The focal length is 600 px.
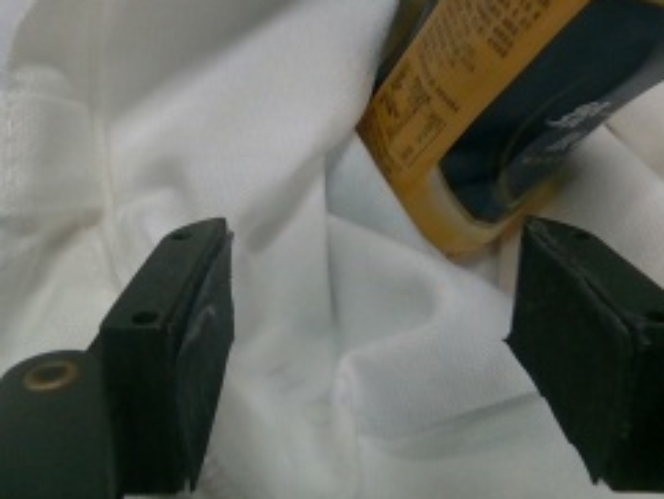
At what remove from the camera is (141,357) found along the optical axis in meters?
0.07

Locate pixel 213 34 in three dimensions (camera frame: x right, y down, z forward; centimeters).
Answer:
(-2.9, -5.3, 14.5)

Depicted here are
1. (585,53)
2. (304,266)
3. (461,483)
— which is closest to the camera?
(585,53)

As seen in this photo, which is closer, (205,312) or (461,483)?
(205,312)

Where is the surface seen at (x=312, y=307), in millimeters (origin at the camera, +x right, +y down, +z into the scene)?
(-5, 14, 146)

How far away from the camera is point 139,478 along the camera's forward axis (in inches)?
2.91

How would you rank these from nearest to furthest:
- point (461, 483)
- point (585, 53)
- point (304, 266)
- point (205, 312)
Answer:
point (205, 312)
point (585, 53)
point (461, 483)
point (304, 266)

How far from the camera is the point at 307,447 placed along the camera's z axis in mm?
125

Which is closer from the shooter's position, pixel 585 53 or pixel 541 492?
pixel 585 53

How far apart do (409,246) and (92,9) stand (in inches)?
3.63

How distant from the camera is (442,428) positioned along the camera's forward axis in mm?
132

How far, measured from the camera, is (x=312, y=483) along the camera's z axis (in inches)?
4.68

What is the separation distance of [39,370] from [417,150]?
10.2 cm

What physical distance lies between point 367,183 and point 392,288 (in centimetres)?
2.9

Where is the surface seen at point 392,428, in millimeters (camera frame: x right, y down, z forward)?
(13, 38, 131)

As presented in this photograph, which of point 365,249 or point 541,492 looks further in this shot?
point 365,249

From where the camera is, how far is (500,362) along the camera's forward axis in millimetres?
133

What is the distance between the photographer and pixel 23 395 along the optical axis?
2.50 inches

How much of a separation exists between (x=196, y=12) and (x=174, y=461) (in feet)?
0.34

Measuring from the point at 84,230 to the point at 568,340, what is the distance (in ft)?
0.33

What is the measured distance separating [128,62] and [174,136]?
2.1 cm

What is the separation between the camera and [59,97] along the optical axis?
124mm

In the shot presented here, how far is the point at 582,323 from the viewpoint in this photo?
80 mm
